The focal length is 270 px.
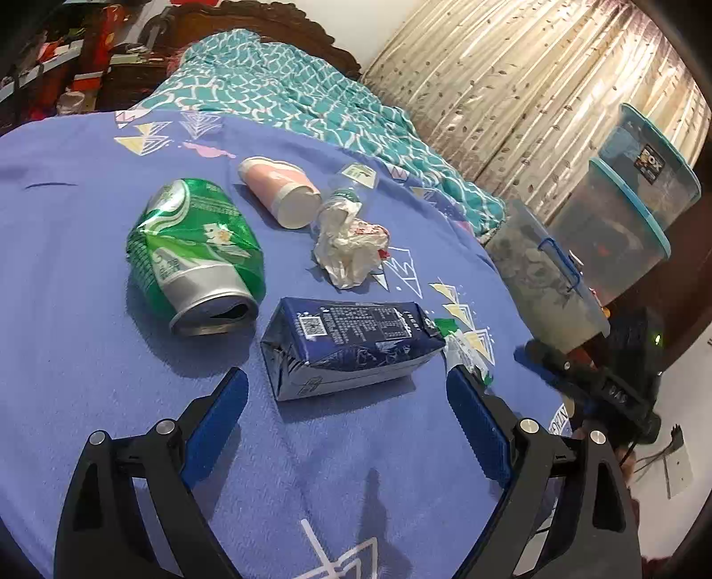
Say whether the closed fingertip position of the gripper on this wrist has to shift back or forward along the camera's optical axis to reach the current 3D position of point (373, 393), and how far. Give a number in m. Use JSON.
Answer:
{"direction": "forward", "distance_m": 0.067}

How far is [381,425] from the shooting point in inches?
7.20

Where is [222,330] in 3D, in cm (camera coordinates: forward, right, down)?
(15.6, -7.9, 1.9)

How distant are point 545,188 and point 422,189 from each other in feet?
3.152

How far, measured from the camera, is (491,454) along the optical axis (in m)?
0.067

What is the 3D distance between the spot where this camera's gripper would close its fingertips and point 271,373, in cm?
5.5

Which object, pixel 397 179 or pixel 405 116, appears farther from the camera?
pixel 405 116

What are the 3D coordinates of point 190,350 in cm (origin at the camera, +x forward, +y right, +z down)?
(14.3, -9.6, 3.0)

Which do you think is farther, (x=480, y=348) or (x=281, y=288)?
(x=480, y=348)

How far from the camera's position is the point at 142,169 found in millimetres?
215

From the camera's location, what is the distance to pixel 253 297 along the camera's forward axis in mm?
147

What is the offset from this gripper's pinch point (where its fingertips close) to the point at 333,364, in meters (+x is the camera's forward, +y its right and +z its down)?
(0.010, -0.008, -0.001)

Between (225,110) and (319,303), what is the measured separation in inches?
25.21

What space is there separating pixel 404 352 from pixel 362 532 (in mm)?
122

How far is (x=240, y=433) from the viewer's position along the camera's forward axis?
0.130 metres

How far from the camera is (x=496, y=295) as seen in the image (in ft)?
1.591

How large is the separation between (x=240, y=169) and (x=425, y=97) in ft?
6.037

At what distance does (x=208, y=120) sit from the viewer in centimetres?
35.1

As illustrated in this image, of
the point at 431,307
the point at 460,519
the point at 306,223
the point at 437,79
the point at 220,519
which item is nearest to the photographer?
the point at 220,519

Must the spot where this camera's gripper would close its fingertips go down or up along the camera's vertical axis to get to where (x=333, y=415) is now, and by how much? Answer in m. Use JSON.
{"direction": "down", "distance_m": 0.041}

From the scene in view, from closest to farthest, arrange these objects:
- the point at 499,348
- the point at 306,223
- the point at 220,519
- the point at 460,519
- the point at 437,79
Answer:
1. the point at 220,519
2. the point at 460,519
3. the point at 306,223
4. the point at 499,348
5. the point at 437,79

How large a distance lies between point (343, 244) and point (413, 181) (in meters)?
0.475

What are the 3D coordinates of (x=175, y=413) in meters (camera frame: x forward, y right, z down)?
(0.116, -0.093, 0.061)

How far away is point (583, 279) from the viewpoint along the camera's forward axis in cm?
50.0

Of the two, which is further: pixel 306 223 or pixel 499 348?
pixel 499 348

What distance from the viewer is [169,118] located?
0.311 meters

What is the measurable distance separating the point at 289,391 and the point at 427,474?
0.126 m
